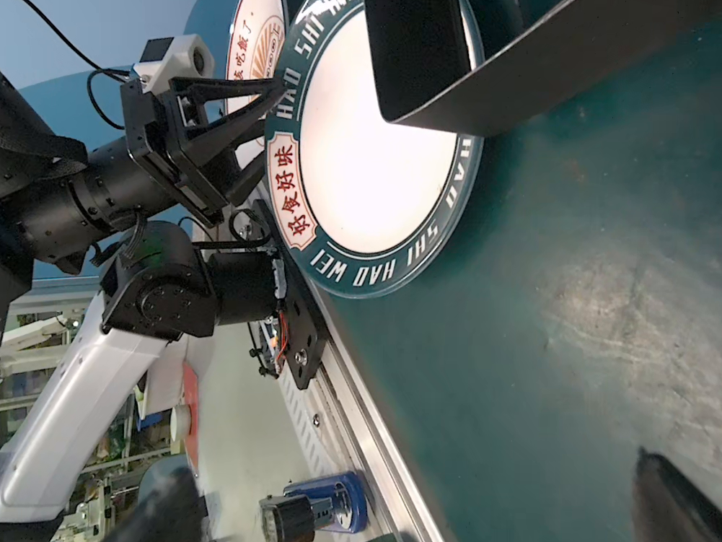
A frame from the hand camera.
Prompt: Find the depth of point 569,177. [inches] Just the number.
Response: 7.9

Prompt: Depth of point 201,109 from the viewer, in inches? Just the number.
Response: 13.0

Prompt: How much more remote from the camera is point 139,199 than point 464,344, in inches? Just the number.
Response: 2.9

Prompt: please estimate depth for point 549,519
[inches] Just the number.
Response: 8.9

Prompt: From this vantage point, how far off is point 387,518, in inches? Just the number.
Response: 13.7

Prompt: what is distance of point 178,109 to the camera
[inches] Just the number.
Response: 12.5

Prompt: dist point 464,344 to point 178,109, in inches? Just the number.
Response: 8.9

